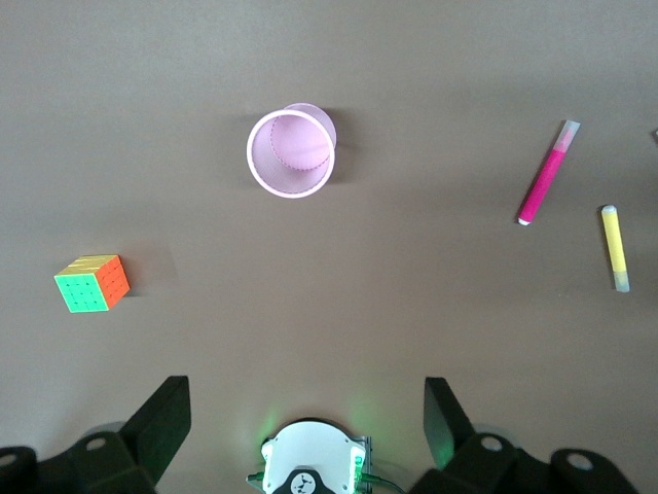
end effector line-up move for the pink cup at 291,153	41 mm to the left, 154 mm up
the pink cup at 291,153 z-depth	496 mm
